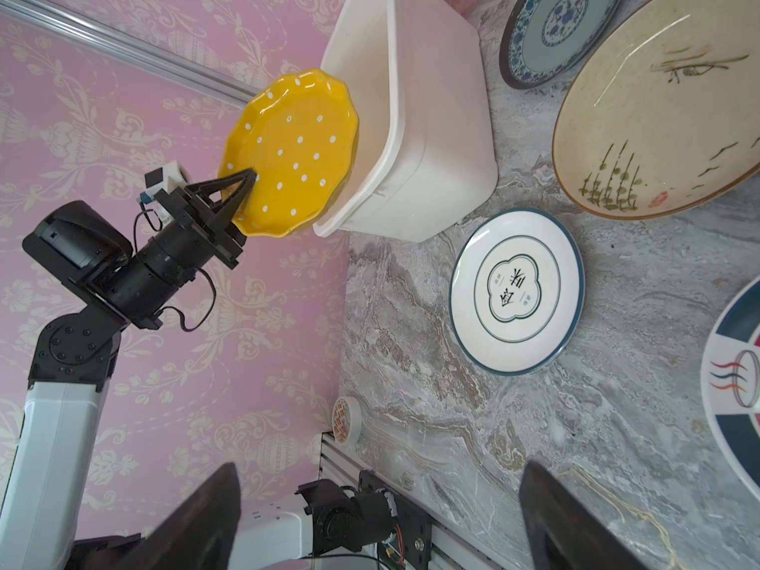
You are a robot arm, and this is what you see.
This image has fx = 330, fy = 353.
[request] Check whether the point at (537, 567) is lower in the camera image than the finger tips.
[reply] yes
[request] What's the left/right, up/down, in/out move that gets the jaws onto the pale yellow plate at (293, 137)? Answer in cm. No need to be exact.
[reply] left: 10; up: 6; forward: 38
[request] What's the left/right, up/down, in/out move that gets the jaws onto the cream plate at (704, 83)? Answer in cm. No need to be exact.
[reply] right: 26; up: 11; forward: 24
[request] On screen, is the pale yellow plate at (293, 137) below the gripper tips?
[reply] no
